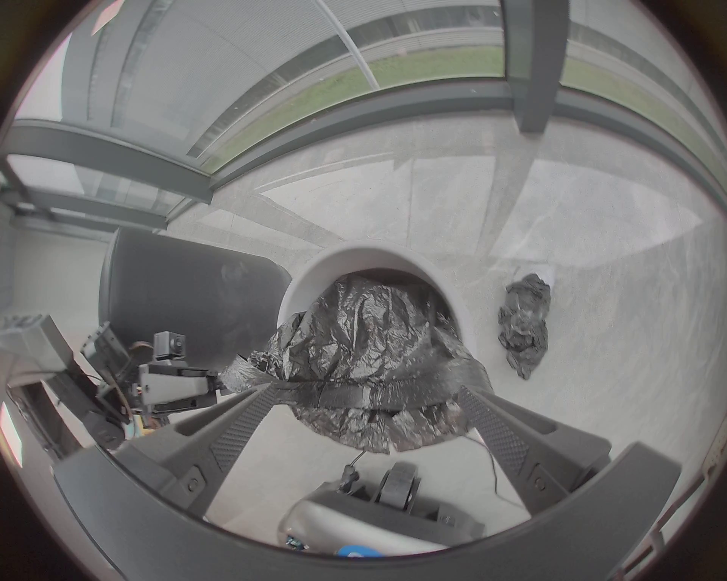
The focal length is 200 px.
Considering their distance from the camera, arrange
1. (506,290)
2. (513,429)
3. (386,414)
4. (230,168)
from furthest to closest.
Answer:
(230,168) > (506,290) > (386,414) > (513,429)

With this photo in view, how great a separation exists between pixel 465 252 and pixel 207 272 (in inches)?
19.94

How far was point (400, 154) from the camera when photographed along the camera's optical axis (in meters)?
0.435

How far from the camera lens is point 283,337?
198 mm

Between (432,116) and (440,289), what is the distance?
52.9 cm

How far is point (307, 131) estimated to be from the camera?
0.526m

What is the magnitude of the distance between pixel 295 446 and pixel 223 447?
2.333ft

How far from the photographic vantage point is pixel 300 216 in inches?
22.30

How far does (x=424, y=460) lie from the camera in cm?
36.4

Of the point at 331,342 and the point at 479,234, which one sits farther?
the point at 479,234

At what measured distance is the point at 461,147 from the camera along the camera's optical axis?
14.48 inches

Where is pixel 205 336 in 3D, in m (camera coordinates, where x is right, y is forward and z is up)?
(-0.289, 0.295, -0.083)

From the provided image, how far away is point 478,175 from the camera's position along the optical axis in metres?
0.354

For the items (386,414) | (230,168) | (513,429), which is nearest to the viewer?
(513,429)

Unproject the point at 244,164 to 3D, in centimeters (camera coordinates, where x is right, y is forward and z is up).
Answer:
(-53.0, 69.4, 56.0)

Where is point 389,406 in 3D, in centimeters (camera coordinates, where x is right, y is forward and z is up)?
(2.7, 18.6, -12.1)

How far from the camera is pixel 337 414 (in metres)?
0.201

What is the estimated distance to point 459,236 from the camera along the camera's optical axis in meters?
0.371

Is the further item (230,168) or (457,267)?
(230,168)

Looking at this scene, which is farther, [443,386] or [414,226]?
[414,226]

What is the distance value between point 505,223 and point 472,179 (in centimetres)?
12.2

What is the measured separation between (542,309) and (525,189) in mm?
257
